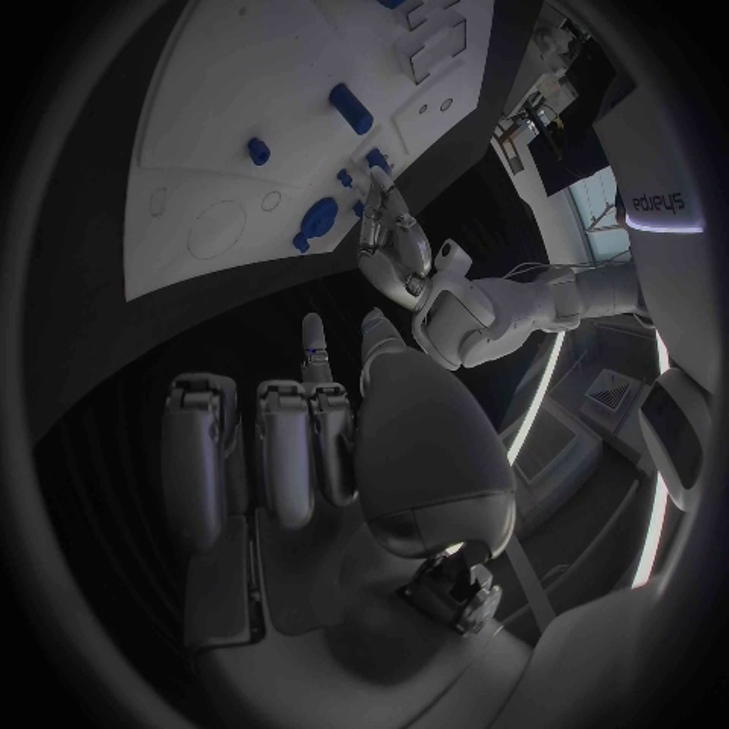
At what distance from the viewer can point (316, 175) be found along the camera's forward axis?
0.648 feet

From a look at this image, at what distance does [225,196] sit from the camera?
133 mm

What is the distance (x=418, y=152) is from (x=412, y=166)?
0.152ft

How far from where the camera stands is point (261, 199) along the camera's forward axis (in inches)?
6.69

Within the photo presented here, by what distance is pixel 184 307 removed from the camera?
0.20m

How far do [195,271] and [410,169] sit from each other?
1.314 feet

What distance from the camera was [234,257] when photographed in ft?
0.69

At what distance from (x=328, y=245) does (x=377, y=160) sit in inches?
8.38

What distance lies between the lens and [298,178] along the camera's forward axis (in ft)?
0.54

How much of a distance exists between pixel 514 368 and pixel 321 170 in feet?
5.50

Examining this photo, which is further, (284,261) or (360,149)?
(284,261)

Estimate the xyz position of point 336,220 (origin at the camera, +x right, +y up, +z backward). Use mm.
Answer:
(-43, 207, -332)

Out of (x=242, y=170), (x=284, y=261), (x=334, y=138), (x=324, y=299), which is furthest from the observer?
(x=324, y=299)

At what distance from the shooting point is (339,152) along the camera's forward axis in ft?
0.61

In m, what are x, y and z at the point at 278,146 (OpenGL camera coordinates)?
(-0.065, 0.139, -0.119)

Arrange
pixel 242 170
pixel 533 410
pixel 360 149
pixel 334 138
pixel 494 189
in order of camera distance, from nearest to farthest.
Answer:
pixel 242 170, pixel 334 138, pixel 360 149, pixel 494 189, pixel 533 410

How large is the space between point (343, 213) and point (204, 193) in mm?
258

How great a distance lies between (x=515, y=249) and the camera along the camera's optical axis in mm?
1181

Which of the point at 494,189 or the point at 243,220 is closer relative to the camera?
the point at 243,220

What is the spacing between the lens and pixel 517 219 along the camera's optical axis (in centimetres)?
116.4

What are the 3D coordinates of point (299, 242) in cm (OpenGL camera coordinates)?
(-9.1, 14.7, -27.9)

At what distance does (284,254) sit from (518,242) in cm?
172.1
